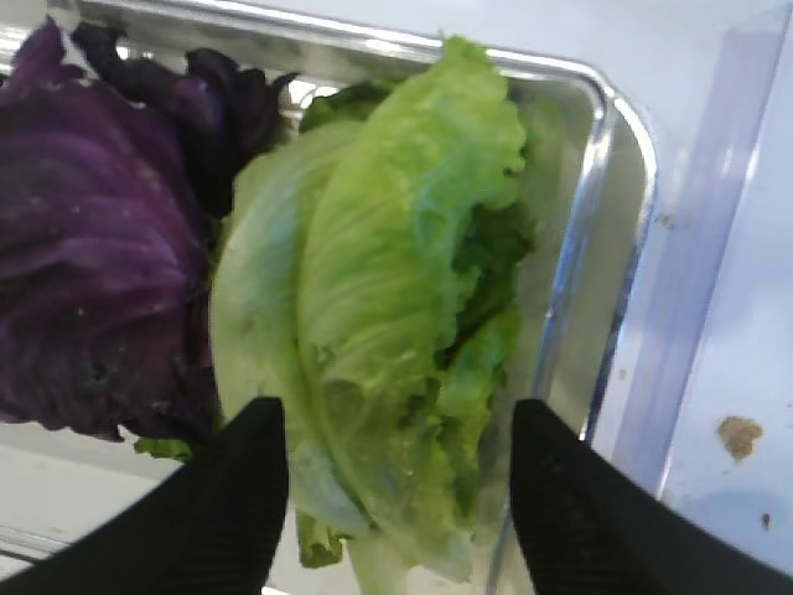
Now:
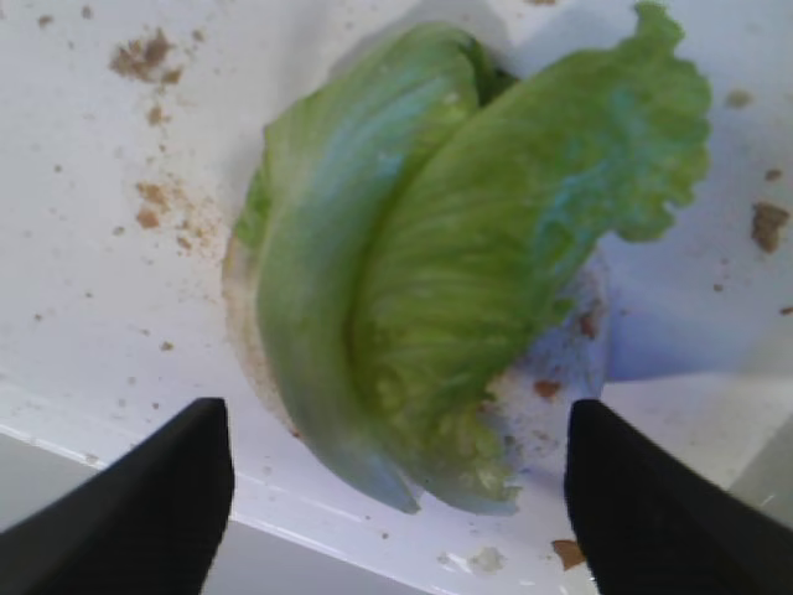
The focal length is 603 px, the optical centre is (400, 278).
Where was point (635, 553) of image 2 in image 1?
on the gripper
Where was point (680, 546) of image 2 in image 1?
on the gripper
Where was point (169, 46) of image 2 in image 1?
out of view
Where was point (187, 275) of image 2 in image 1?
out of view
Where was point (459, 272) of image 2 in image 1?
moved
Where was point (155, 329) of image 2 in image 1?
out of view
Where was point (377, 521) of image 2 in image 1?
out of view
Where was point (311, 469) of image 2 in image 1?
out of view
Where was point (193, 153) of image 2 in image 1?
out of view
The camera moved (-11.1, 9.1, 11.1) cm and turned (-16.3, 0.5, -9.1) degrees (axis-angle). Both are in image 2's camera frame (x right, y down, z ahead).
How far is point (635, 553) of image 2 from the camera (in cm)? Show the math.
In image 1: it moves with the camera, so can't triangulate
Depth ≈ 9.1 cm
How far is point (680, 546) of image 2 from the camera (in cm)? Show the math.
In image 1: it moves with the camera, so can't triangulate
Depth ≈ 7.7 cm
